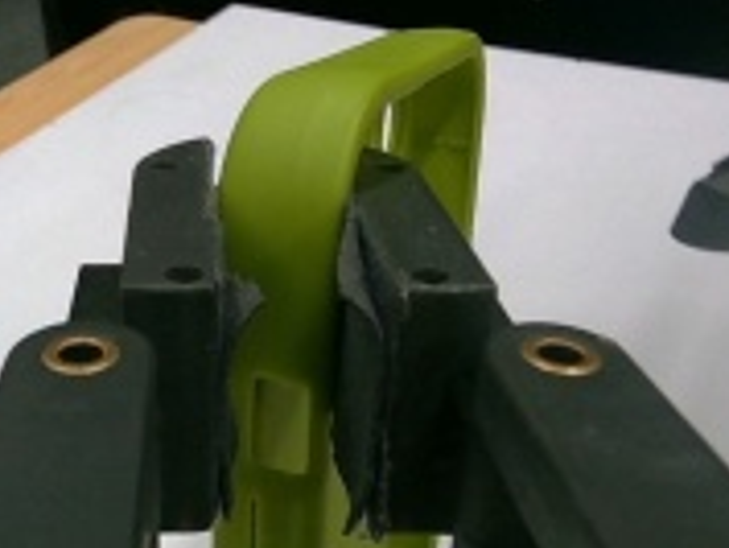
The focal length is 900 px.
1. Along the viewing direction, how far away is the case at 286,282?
The depth is 3.9in.
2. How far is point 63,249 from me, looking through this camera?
About 16.5in.
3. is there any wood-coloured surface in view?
Yes, a bit of it shows at the upper left.
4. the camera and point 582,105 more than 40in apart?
No.
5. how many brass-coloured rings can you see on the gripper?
Two brass-coloured rings
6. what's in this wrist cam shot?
A dark two-jaw gripper is positioned around a hollow green plastic object with rounded corners, over a white surface.
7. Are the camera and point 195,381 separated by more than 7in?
No.
